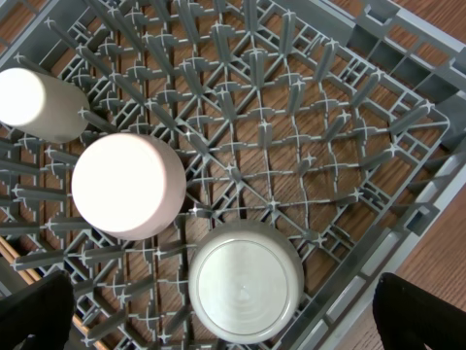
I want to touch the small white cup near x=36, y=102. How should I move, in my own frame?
The TCP reaches the small white cup near x=36, y=102 after a tool-frame translation of 7.2 in left, 0.3 in up and 9.1 in forward.
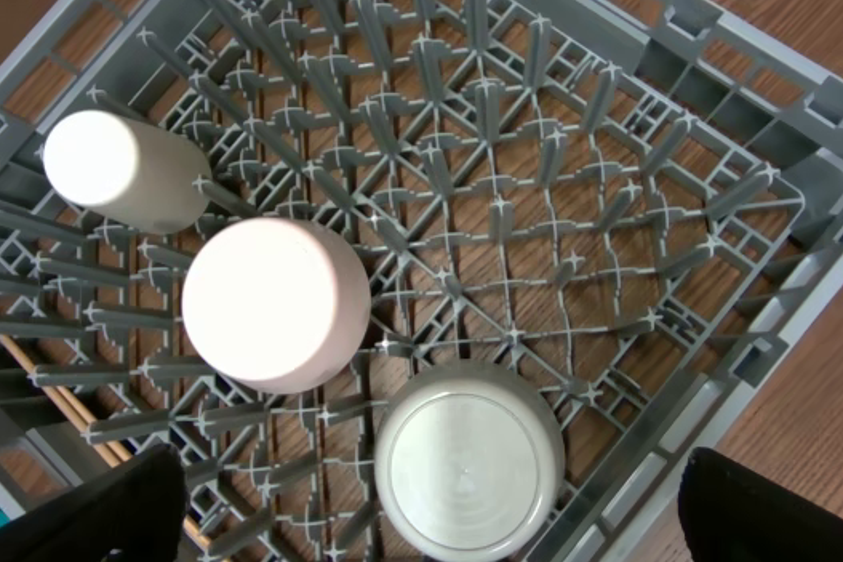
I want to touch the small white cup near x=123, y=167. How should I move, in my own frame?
The TCP reaches the small white cup near x=123, y=167 after a tool-frame translation of 7.2 in left, 0.3 in up and 9.1 in forward.
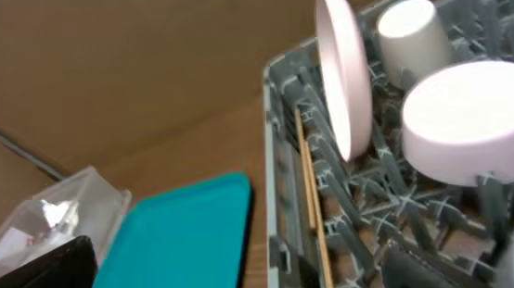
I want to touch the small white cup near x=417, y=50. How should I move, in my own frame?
The TCP reaches the small white cup near x=417, y=50 after a tool-frame translation of 7.6 in right, 1.1 in up and 10.6 in forward.
